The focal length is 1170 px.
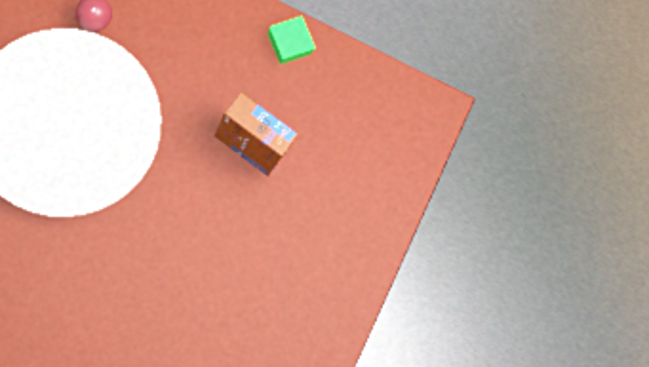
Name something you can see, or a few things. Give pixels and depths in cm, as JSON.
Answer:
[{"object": "block", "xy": [290, 40], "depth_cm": 124.5}, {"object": "box", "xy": [254, 134], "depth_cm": 114.3}, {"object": "plate", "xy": [63, 122], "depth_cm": 119.1}]

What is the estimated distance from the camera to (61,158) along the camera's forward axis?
118.2 centimetres

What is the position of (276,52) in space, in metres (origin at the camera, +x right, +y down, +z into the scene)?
(-0.050, -0.140, 1.252)

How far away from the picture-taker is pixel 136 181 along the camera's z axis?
3.868ft

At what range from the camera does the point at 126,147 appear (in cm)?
119.4

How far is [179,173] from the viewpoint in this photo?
120.9cm

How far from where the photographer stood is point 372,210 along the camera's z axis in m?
1.242

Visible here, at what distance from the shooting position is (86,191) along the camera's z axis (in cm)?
117.3

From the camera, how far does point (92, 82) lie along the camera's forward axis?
1.207 m

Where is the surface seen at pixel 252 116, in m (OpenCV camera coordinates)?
(-0.070, -0.065, 1.146)

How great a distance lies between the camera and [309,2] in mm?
2250

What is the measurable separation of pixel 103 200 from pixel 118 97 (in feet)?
0.373
